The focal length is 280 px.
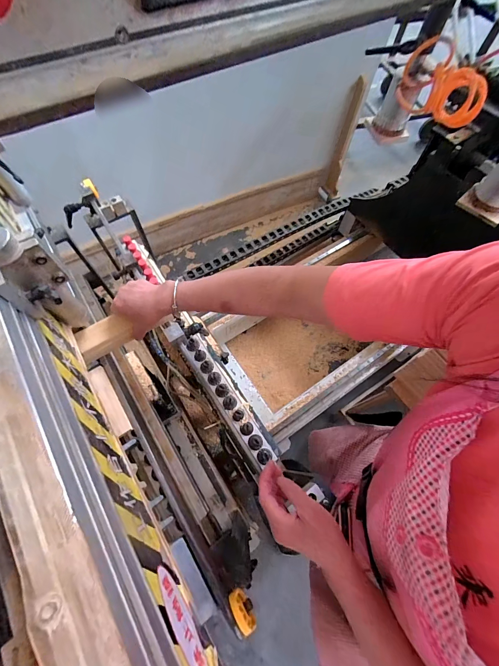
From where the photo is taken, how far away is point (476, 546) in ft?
0.663

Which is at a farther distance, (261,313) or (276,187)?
(276,187)

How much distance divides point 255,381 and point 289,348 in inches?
10.68

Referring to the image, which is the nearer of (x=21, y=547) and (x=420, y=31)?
(x=21, y=547)

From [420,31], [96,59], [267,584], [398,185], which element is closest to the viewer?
[96,59]

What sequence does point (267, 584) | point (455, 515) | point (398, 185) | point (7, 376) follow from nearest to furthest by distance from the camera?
point (455, 515) → point (7, 376) → point (267, 584) → point (398, 185)

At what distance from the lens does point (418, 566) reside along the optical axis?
0.683 feet

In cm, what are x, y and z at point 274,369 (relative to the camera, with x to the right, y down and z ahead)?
(13.0, 19.3, 148.3)

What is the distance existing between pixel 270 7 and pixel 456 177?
1.268 meters

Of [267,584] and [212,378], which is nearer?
[212,378]

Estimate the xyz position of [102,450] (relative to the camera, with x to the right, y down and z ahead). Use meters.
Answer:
(-0.172, 0.138, 0.329)

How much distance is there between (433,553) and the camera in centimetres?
20.7

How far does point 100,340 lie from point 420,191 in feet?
4.610

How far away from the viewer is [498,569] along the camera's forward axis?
0.188m

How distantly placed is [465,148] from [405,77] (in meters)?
0.637

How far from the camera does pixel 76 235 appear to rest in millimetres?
1341

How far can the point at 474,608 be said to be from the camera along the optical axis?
0.638 feet

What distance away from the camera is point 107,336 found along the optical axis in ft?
1.584

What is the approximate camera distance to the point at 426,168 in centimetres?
118.7

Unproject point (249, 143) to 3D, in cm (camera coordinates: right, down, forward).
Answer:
(0.1, -104.0, 154.2)

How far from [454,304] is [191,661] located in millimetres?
394

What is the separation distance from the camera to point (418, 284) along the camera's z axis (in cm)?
26.0
